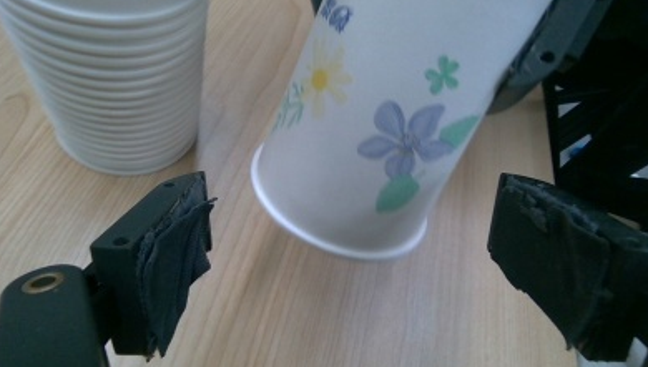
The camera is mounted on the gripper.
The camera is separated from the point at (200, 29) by 14cm.
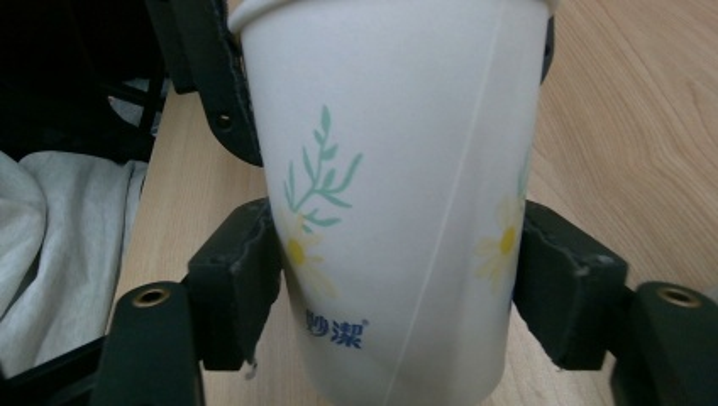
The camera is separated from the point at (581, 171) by 20cm.
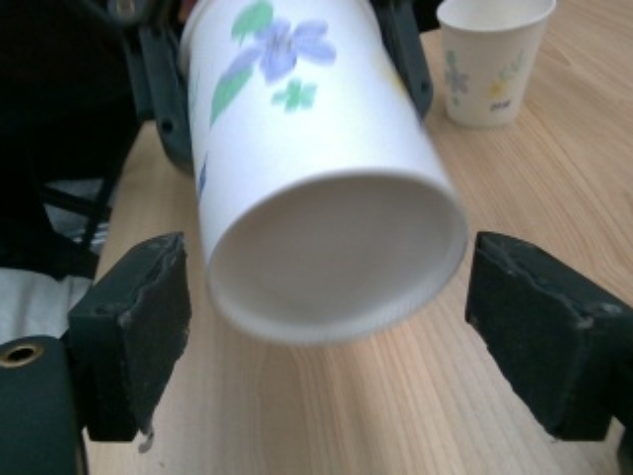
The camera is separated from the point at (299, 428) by 21cm.
